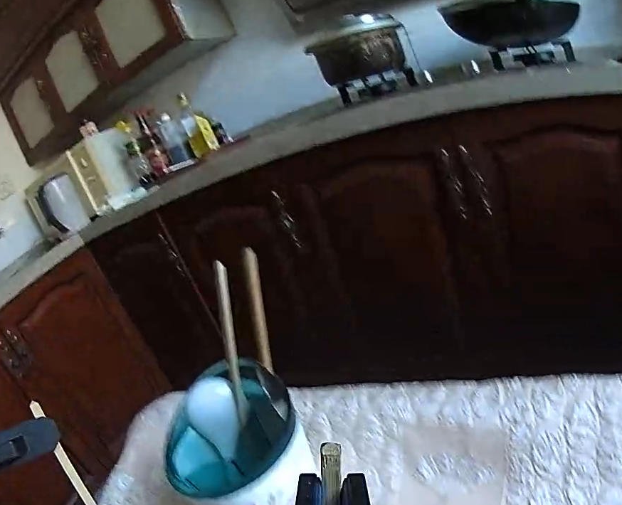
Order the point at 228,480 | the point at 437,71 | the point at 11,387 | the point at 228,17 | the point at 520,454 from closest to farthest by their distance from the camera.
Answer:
the point at 520,454 → the point at 228,480 → the point at 11,387 → the point at 437,71 → the point at 228,17

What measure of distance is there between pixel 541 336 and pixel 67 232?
1520 millimetres

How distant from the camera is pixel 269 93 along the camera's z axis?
4.958 ft

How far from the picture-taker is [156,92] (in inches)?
65.89

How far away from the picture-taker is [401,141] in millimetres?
858

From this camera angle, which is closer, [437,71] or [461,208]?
[461,208]

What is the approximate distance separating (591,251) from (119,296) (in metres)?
1.417

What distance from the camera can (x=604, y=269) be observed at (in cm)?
77.6

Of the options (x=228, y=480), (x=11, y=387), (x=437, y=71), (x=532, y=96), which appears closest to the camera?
(x=228, y=480)

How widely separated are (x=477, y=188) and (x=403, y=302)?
33.5 cm

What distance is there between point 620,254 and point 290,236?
2.459ft

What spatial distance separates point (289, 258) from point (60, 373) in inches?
32.08

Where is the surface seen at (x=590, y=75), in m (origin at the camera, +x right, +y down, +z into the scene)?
(0.478, -0.357, 0.631)

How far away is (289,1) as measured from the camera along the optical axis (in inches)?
49.08

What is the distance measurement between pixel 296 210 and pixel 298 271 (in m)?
0.166

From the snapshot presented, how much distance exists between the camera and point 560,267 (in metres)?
0.823

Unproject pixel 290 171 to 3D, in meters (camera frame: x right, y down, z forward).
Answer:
(-0.045, -0.187, 0.986)

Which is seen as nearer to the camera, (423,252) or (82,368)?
(423,252)

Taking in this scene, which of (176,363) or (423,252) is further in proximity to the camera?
(176,363)

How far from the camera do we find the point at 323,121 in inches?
35.01

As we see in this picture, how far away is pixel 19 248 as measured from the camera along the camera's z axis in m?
1.632

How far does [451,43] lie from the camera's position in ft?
3.939

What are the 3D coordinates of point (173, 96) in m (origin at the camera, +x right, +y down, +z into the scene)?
(-0.541, -0.662, 1.653)
